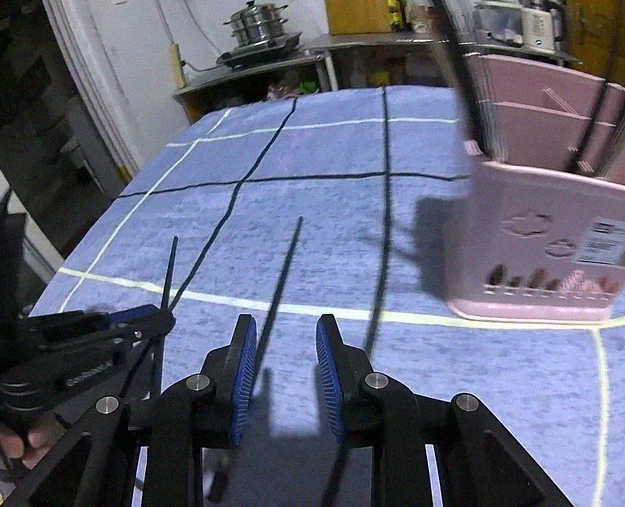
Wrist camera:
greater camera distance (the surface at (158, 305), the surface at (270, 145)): The surface at (270, 145)
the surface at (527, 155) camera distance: 131 mm
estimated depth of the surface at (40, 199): 2264 mm
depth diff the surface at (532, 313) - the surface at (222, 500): 35 mm
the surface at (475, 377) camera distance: 145 mm
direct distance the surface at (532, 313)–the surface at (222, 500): 216 mm
